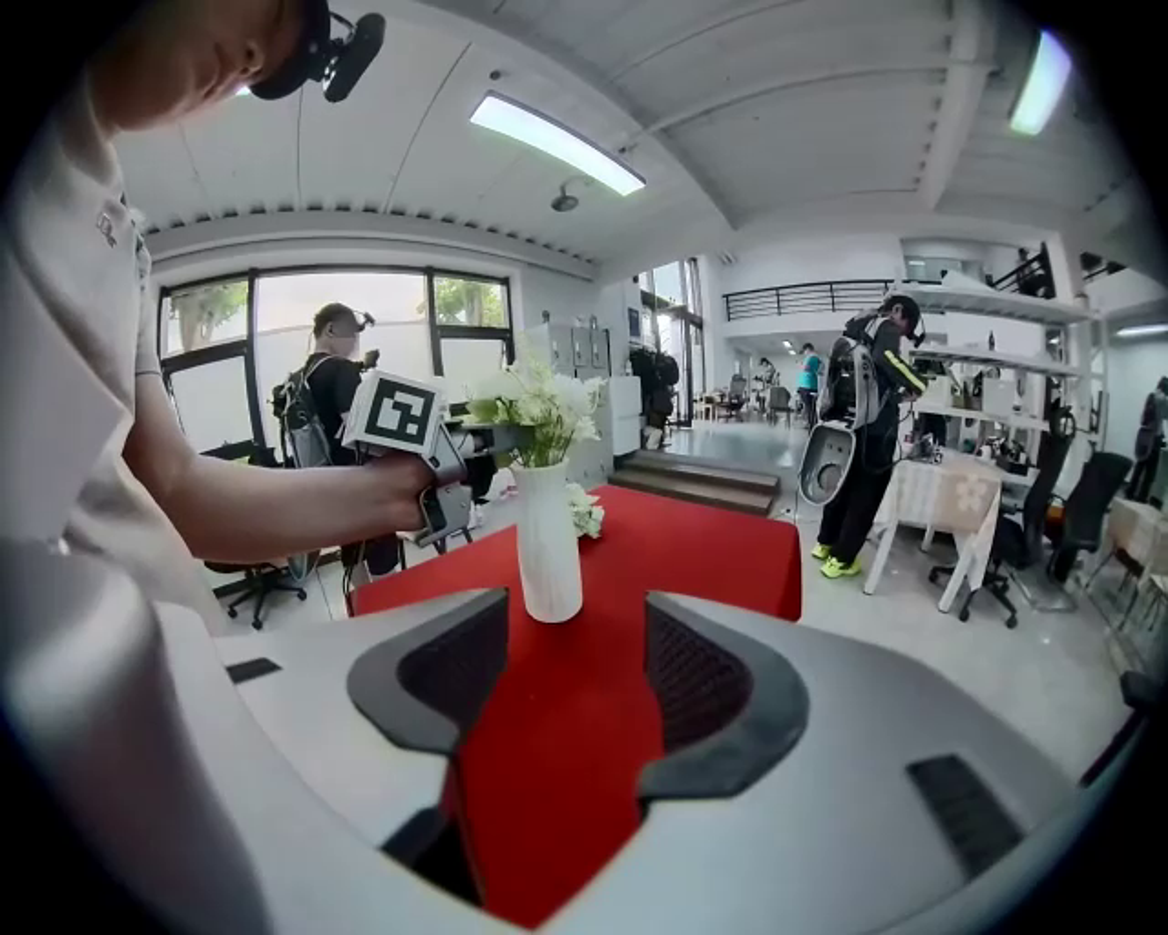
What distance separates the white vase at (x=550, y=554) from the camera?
roughly 35.1 centimetres

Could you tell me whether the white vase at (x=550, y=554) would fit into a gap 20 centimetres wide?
yes

